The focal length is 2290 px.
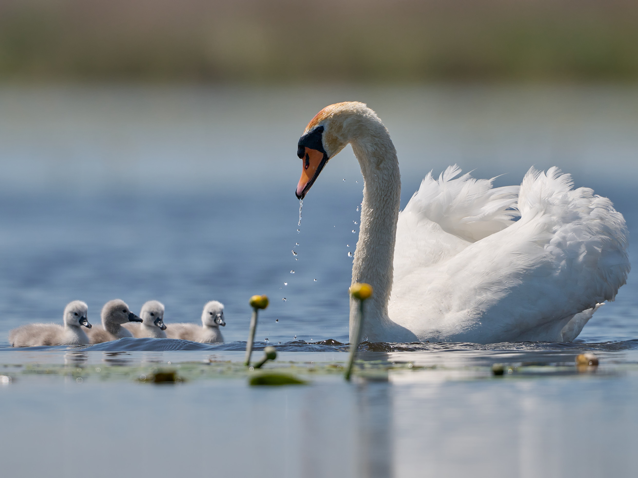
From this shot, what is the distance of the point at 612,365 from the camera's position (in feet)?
48.5

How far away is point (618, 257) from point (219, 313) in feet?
11.6

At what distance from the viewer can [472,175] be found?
168 feet

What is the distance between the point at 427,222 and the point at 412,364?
6.96 metres

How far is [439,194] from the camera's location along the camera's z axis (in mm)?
21616

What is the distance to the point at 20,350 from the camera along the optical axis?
58.7 feet

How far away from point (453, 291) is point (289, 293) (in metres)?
7.88

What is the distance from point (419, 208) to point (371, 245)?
10.5 feet

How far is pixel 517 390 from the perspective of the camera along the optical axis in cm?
1264

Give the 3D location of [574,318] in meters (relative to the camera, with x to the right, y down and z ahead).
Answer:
(2.15, 0.67, 19.28)

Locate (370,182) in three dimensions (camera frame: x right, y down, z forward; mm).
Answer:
(424, -469, 19034)

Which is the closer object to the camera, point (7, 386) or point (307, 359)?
point (7, 386)

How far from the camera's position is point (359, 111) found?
18877mm

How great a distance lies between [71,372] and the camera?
14.6m

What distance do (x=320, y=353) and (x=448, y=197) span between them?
476cm

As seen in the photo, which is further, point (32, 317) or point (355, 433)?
point (32, 317)

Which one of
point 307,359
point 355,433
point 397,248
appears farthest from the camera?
point 397,248

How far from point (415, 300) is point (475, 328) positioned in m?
1.38

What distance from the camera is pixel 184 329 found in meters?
20.6

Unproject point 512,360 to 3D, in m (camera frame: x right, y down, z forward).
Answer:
(1.29, 0.81, 15.21)

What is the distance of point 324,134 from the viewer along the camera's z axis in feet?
61.4

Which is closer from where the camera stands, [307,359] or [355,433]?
[355,433]

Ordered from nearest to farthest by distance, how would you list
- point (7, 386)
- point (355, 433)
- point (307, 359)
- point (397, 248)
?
point (355, 433) < point (7, 386) < point (307, 359) < point (397, 248)
